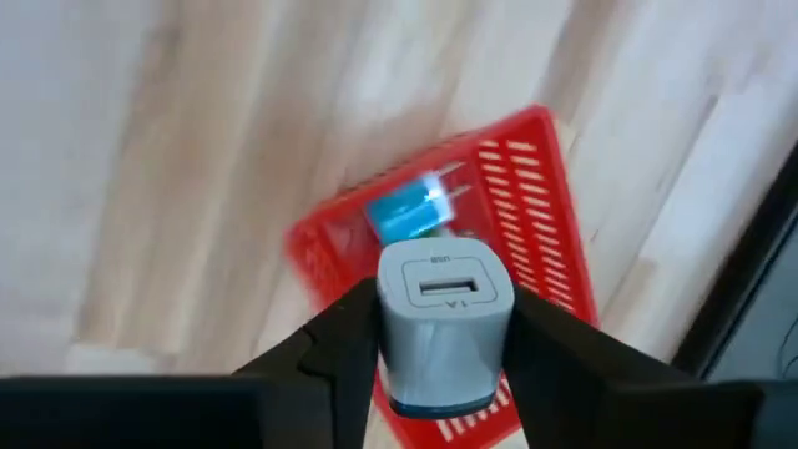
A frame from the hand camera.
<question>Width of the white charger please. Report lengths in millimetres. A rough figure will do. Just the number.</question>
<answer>26</answer>
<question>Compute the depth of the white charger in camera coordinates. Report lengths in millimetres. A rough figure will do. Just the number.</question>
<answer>92</answer>
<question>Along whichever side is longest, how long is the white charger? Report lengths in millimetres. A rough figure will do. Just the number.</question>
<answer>42</answer>
